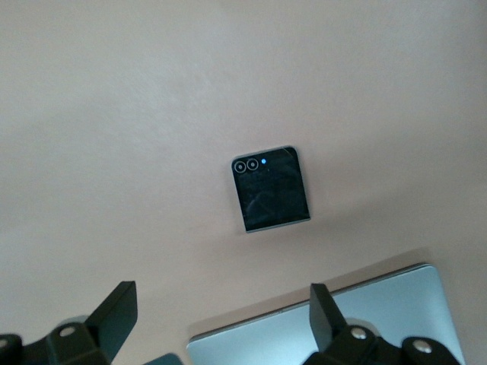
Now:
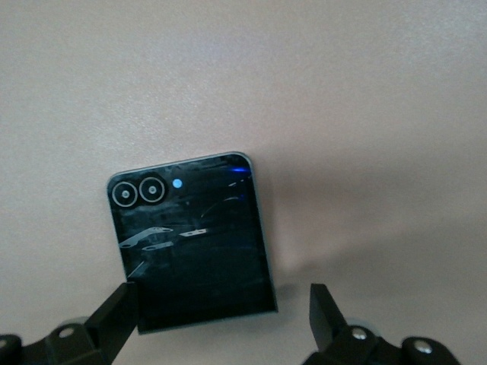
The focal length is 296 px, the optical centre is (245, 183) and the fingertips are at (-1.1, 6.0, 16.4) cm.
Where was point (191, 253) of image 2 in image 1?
[271, 193]
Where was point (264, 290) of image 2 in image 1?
[304, 209]
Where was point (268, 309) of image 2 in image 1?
[305, 218]
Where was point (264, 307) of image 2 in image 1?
[304, 217]
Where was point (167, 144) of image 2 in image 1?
[254, 142]
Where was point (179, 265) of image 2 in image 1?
[265, 199]
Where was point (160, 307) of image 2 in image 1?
[257, 220]
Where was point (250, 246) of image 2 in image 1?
[297, 188]
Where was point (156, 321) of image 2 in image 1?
[254, 225]
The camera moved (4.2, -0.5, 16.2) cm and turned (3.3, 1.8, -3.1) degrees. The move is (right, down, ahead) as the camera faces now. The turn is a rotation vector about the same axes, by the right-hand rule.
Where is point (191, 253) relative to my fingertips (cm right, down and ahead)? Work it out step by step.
In image 1: (271, 193)
Lens distortion: small
Corrected for the turn = (271, 193) rotated by (-3.3, -1.8, 3.1) degrees = (261, 211)
Parallax in x = 261 - 191 = 70 px
Pixels from centre = 261 - 245 = 16 px
Depth = (focal length * move right - pixels from centre * move ahead) / parallax = (296 * 4.2 - 16 * 16.2) / 70 = (1243.2 - 259.2) / 70 = 984 / 70 = 14.1 cm
Right of the camera = (x - centre x) * depth / focal length = (191 - 245) * 14.1 / 296 = -2.6 cm
Down from the camera = (y - centre y) * depth / focal length = (253 - 183) * 14.1 / 296 = 3.3 cm
From the fingertips = (right, down, depth) - fingertips = (-2.6, 3.3, 14.1) - (-1.1, 6.0, 16.4) = (-1.5, -2.7, -2.3) cm
Between the fingers? no
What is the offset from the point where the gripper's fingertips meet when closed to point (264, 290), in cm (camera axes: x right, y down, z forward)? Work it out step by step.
In image 1: (304, 209)
Lens distortion: small
Corrected for the turn = (304, 209) rotated by (-3.3, -1.8, 3.1) degrees = (293, 229)
Parallax in y = 229 - 290 = -61 px
Pixels from centre = 229 - 183 = 46 px
Depth = (focal length * move down - pixels from centre * move ahead) / parallax = (296 * (-0.5) - 46 * 16.2) / (-61) = (-148 - 745.2) / (-61) = -893.2 / (-61) = 14.6 cm
Right of the camera = (x - centre x) * depth / focal length = (264 - 245) * 14.6 / 296 = 0.9 cm
Down from the camera = (y - centre y) * depth / focal length = (290 - 183) * 14.6 / 296 = 5.3 cm
From the fingertips = (right, down, depth) - fingertips = (0.9, 5.3, 14.6) - (-1.1, 6.0, 16.4) = (2.0, -0.7, -1.8) cm
Between the fingers? maybe
